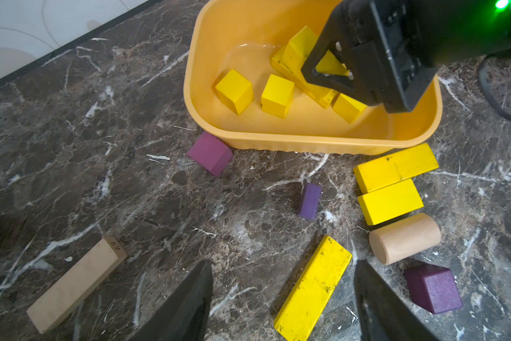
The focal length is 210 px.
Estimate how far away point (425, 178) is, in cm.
24.9
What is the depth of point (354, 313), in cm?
20.5
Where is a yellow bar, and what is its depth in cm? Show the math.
Position in the image: (297, 318)
Opposite edges: (297, 281), (328, 300)
Span in the image = √((328 - 297)² + (300 - 281)²) = 36 px
Physical span ≈ 3.2 cm
Depth = focal length · physical span / span in the image = 210 · 3.2 / 36 = 18.7 cm
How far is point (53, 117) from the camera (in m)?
0.247
